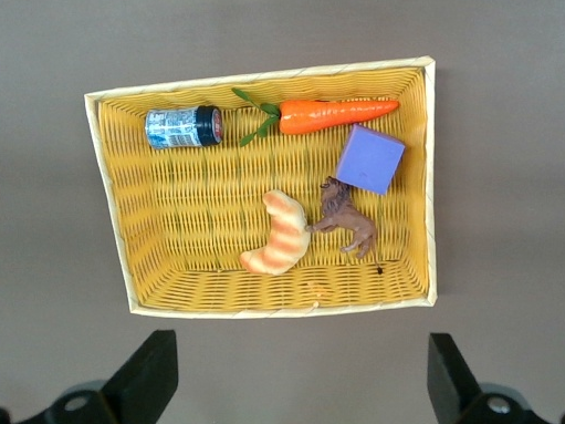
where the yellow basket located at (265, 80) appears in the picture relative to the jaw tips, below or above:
above
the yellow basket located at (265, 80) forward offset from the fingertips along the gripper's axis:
31 cm
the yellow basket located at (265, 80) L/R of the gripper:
left
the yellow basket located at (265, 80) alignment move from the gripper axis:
6 cm left / 14 cm up
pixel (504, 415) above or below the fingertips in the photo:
below
